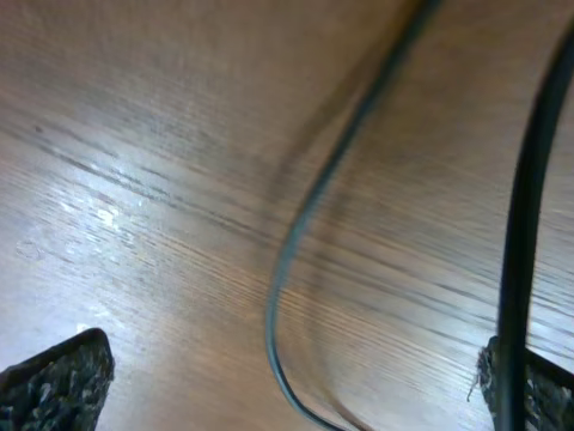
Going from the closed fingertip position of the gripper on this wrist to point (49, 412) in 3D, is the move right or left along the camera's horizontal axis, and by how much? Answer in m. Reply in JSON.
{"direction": "left", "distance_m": 0.048}

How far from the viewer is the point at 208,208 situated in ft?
0.49

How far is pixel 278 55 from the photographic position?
11.6 cm

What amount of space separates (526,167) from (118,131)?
0.14 metres

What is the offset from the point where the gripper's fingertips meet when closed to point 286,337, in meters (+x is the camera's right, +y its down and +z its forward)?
(-0.004, 0.019, 0.074)

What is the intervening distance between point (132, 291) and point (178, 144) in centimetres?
8.2

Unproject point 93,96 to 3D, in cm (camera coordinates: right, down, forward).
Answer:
(-6.8, -4.2, 14.0)

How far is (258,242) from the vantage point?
0.15m

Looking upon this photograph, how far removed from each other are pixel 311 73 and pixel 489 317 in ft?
0.35

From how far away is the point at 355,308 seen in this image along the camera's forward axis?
5.98 inches

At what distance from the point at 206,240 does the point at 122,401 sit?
0.464 feet

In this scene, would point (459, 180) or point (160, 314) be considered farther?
point (160, 314)

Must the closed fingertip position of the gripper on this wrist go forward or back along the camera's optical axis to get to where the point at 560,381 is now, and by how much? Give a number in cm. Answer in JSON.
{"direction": "back", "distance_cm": 2.7}

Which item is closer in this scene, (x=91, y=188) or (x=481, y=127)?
(x=481, y=127)

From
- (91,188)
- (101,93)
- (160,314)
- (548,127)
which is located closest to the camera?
(548,127)

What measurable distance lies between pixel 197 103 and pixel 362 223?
2.70 inches

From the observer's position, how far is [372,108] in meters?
0.12

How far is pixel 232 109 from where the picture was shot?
127 millimetres

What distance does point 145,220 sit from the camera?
0.527 feet

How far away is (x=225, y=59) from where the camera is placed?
121 millimetres

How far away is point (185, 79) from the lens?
127mm

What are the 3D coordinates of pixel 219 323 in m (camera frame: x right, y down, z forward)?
(-0.031, 0.049, 0.178)

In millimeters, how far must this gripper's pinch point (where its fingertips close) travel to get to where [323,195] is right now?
56

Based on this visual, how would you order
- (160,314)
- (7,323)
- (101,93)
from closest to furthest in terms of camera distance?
1. (101,93)
2. (160,314)
3. (7,323)

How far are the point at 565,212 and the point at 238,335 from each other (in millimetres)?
137

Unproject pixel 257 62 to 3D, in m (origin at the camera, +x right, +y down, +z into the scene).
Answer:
(-0.009, -0.046, 0.118)

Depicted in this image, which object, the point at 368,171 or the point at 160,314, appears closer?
the point at 368,171
